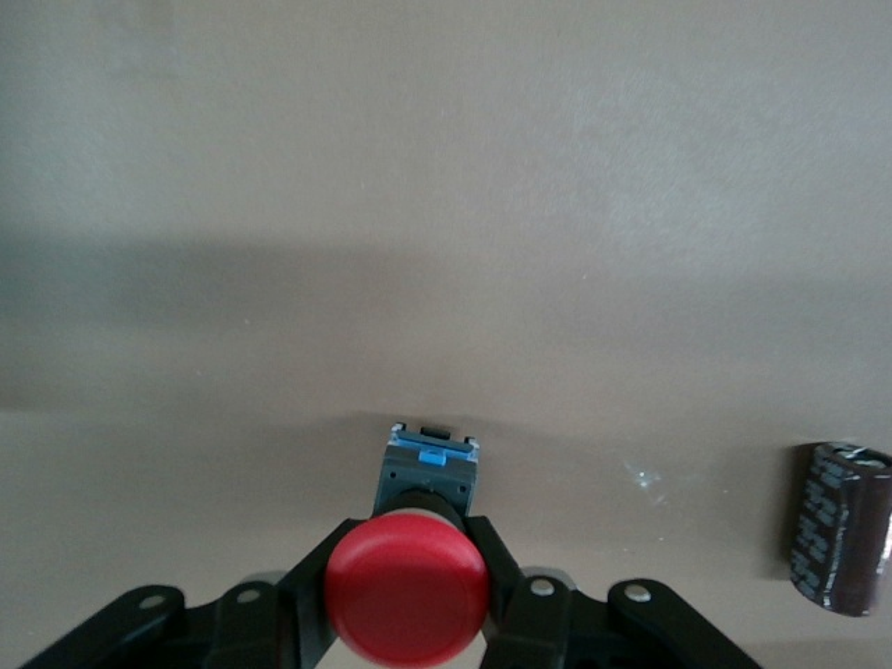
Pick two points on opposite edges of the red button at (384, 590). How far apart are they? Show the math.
Physical size: about 3.7 cm
Opposite edges: (325, 590), (488, 590)
Size in the image = 488 - 325 = 163 px
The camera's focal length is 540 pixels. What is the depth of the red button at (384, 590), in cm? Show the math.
Depth = focal length * physical size / size in the image = 540 * 3.7 / 163 = 12.3 cm
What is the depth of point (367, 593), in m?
0.121
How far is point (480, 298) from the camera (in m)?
0.200
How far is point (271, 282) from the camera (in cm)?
19.4
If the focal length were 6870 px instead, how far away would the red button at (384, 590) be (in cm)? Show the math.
Depth = focal length * physical size / size in the image = 6870 * 3.7 / 163 = 155.9 cm
